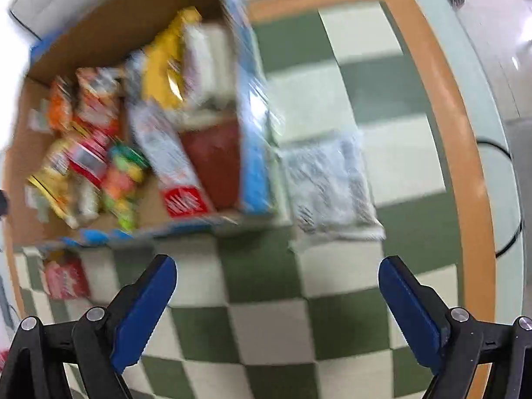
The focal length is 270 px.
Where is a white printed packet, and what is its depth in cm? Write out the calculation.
Pixel: (325, 171)
Opposite edges: (321, 139), (338, 239)
Size in the image = sqrt((338 - 321)^2 + (239 - 139)^2) = 101 px
Real size: about 8.9 cm
Distance = focal length * real size / size in the image = 270 * 8.9 / 101 = 23.8 cm
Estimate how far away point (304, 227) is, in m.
0.237
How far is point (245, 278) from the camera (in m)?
0.245
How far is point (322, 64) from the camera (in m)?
0.248
